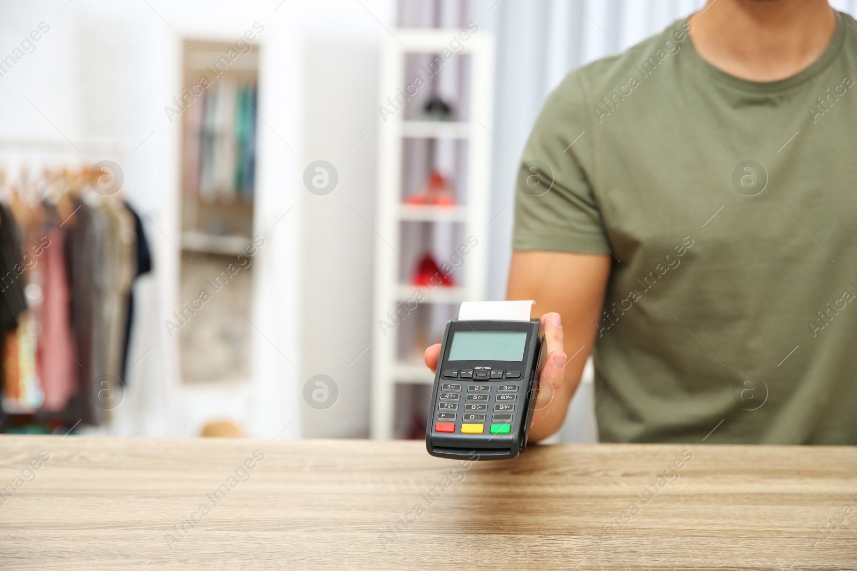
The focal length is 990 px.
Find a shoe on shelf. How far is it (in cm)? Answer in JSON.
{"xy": [434, 192], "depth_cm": 417.9}
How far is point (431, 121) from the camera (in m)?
4.06
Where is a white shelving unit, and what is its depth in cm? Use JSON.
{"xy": [419, 213], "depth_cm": 411.2}
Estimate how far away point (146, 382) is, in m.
4.00
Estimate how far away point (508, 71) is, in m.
4.33
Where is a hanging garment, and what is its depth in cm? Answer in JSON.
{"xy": [57, 329], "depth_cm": 357.2}
